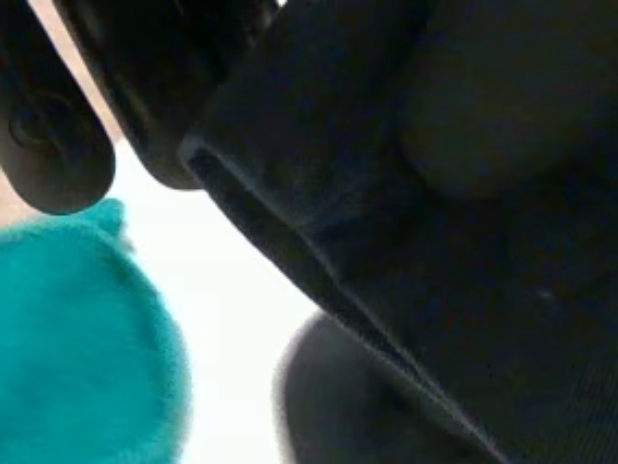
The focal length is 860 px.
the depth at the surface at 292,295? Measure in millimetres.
347
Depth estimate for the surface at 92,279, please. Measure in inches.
13.5
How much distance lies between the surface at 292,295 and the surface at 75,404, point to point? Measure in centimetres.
9.5
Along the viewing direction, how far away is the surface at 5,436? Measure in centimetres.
29.1
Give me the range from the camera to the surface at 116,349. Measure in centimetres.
32.5
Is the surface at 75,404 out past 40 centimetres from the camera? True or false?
False
